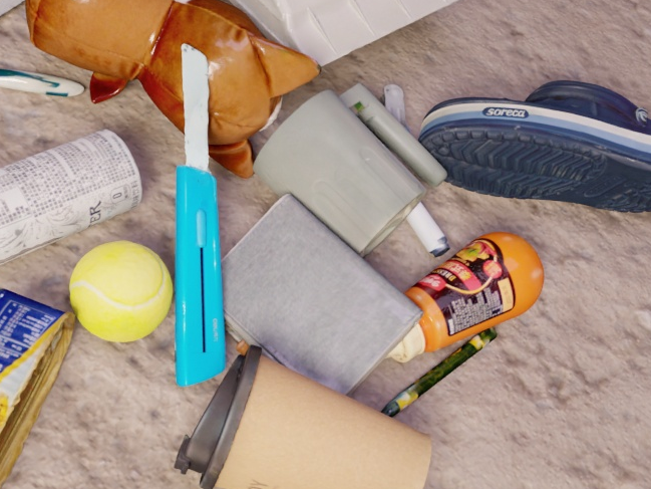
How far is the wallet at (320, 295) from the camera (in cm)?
63.4
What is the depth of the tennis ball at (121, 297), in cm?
59.4
